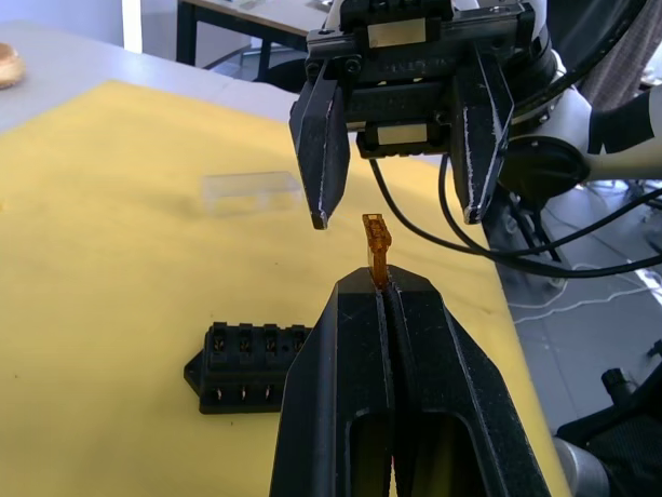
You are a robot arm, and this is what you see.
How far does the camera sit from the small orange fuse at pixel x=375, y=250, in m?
0.094 m.
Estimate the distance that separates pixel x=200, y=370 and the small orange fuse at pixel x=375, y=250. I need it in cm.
18.0 cm.
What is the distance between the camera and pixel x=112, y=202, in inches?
13.6 in.
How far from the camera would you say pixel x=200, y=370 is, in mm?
239 mm.
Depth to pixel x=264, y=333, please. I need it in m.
0.239 m.
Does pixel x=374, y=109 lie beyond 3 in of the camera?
Yes.
